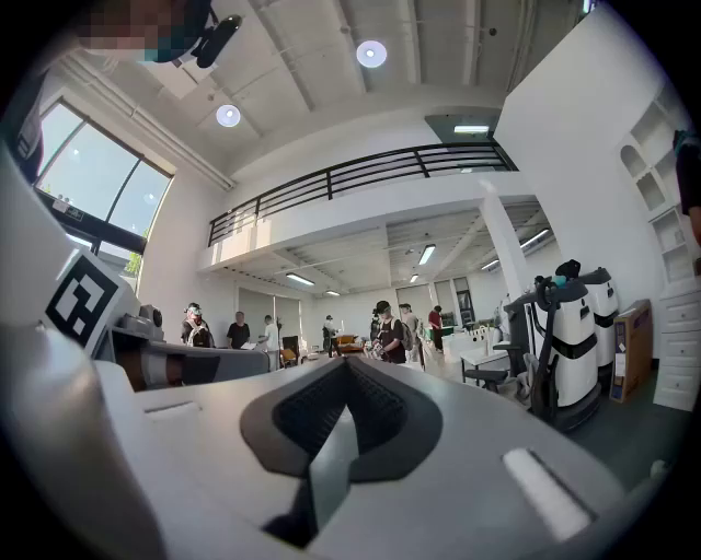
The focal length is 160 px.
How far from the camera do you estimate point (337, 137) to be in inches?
114.76

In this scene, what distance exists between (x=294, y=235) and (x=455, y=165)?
8.981 feet

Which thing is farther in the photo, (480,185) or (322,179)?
(322,179)

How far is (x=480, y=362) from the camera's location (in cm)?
136.5

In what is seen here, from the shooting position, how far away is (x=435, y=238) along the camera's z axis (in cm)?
340.4

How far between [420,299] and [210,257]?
230.72 inches

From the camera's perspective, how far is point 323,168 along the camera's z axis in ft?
8.602

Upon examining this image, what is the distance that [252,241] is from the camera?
8.138ft

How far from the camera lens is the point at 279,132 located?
3148 mm

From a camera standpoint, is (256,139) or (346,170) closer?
(346,170)

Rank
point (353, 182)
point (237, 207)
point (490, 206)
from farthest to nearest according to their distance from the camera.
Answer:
point (237, 207)
point (353, 182)
point (490, 206)

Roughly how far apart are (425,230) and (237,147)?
17.382ft

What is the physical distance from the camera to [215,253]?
2.747m

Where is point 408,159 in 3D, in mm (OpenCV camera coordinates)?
(941, -1937, 2273)

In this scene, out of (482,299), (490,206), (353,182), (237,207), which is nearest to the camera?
(490,206)

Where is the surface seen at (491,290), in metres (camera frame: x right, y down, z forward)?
(4.713, 0.415, 4.544)

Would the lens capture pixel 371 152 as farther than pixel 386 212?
Yes

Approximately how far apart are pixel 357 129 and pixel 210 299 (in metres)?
4.972

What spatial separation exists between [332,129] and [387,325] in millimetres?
3892

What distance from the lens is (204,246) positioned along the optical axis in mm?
3103

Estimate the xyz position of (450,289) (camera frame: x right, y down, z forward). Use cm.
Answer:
(332.1, 37.4, 497.4)

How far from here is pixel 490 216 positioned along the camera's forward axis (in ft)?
5.554

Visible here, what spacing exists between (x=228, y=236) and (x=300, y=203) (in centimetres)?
189.5
